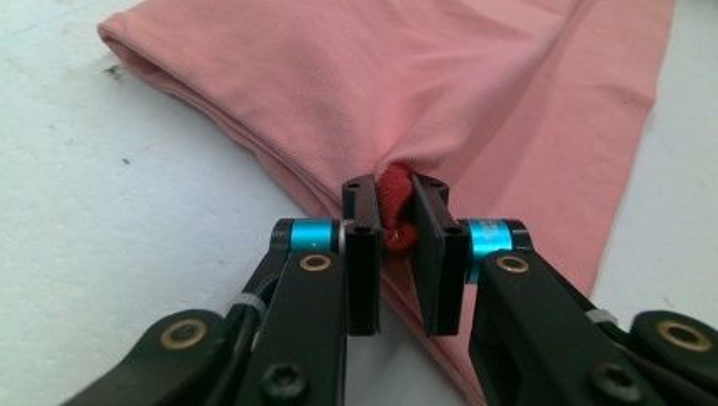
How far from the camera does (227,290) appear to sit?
106 millimetres

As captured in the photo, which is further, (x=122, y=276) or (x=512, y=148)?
(x=512, y=148)

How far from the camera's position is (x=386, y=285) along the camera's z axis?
0.10 metres

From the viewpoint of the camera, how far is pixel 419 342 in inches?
4.23

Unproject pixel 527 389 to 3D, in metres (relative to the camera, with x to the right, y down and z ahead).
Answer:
(0.025, 0.028, 0.054)

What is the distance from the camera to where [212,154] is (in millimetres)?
129

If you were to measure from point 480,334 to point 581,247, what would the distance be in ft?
0.27

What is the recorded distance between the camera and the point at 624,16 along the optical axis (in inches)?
9.26

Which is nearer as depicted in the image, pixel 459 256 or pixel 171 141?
pixel 459 256

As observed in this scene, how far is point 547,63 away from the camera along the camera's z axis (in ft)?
0.63

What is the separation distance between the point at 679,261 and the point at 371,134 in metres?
0.13

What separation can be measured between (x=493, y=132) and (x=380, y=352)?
0.10 m

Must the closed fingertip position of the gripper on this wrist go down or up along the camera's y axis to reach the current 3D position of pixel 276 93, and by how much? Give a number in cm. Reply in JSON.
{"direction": "up", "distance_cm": 4.0}

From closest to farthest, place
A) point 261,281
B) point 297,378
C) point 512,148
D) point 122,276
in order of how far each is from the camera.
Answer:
1. point 297,378
2. point 261,281
3. point 122,276
4. point 512,148

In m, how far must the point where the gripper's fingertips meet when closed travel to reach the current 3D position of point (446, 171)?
0.03

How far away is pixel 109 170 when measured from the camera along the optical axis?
0.390ft

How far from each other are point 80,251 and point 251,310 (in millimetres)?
72

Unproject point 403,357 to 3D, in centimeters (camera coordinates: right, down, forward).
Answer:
(1.3, 4.5, 10.6)

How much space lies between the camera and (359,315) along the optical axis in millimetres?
82

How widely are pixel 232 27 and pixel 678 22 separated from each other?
28.7 centimetres

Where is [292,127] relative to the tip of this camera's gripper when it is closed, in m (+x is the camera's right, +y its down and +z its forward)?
(-0.031, -0.026, 0.006)

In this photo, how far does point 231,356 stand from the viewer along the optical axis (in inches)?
2.27

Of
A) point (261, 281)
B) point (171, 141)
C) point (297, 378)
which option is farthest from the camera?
point (171, 141)

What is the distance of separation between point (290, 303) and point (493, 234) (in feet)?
0.15

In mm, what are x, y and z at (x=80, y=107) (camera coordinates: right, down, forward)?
(-99, -34, 129)

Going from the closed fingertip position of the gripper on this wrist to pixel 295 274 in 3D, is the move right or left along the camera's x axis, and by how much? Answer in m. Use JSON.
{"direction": "left", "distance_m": 0.021}

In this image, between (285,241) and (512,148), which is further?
(512,148)
